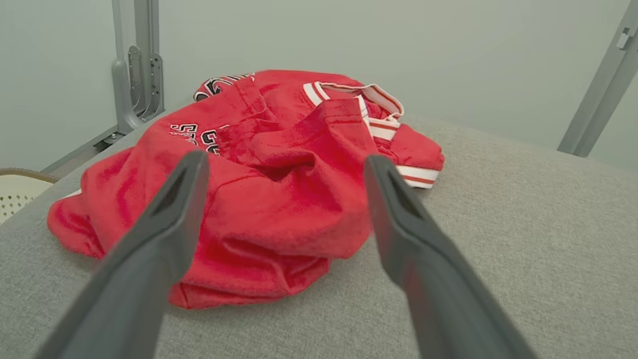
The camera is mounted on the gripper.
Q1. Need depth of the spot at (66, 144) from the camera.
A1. ~72.6 centimeters

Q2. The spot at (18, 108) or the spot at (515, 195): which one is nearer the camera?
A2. the spot at (515, 195)

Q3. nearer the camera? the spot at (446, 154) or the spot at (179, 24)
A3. the spot at (446, 154)

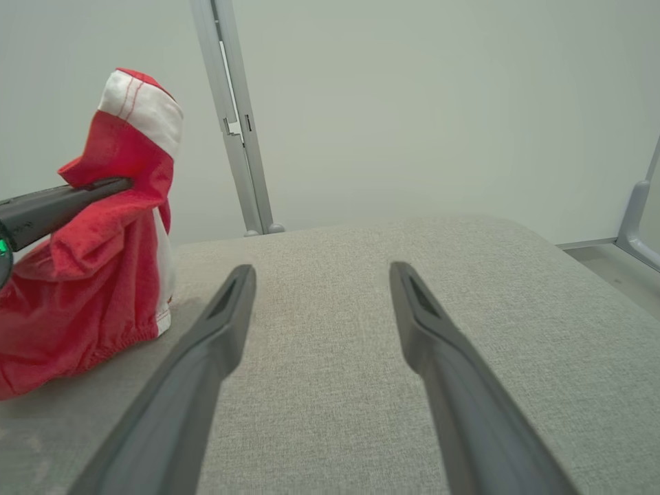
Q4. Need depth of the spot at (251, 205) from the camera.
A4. ~76.2 centimeters

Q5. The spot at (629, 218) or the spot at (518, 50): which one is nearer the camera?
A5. the spot at (518, 50)

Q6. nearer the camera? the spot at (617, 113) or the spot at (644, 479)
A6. the spot at (644, 479)

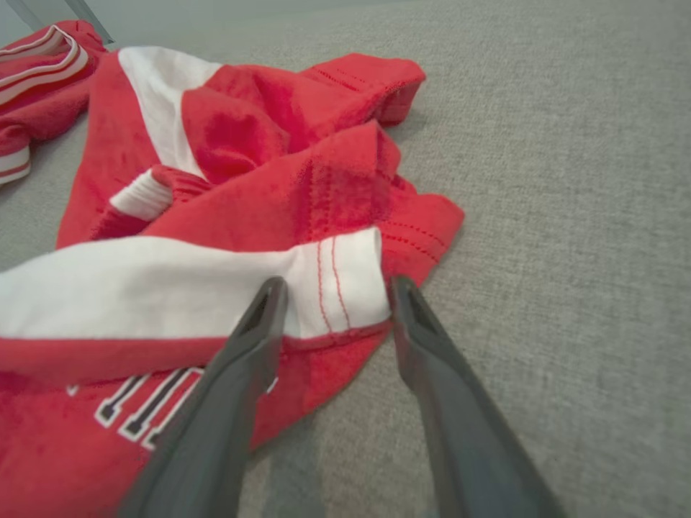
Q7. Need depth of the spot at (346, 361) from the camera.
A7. ~10.0 centimeters

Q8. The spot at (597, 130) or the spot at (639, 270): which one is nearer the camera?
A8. the spot at (639, 270)

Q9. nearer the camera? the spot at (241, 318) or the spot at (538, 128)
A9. the spot at (241, 318)

